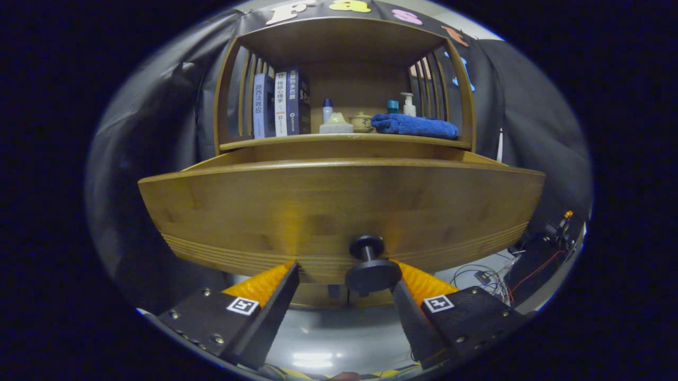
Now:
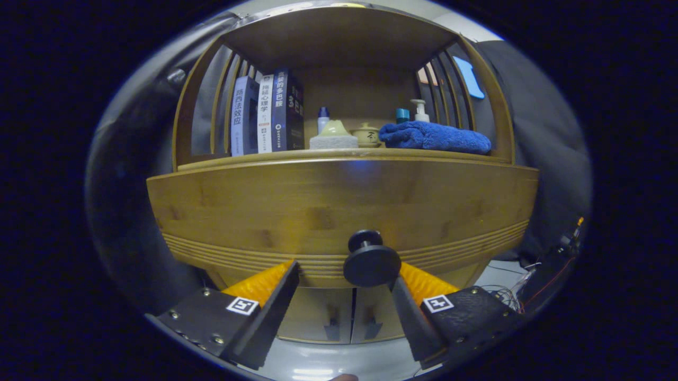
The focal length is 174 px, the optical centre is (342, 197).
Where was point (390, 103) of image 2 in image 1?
[383, 95]
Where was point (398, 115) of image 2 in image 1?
[389, 105]
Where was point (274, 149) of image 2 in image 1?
[289, 132]
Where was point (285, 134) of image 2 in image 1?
[297, 121]
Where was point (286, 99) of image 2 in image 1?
[298, 93]
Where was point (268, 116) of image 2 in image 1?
[284, 106]
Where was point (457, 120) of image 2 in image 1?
[437, 110]
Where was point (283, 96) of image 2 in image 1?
[295, 90]
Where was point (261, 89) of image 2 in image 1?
[276, 84]
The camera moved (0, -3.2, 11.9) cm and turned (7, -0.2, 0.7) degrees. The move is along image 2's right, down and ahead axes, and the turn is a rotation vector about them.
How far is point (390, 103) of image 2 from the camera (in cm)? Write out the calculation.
Match in image 1: (383, 95)
Lens distortion: too large to triangulate
Depth by eye ≈ 47.4 cm
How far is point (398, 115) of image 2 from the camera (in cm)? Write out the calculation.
Match in image 1: (389, 105)
Lens distortion: too large to triangulate
Depth by eye ≈ 41.2 cm
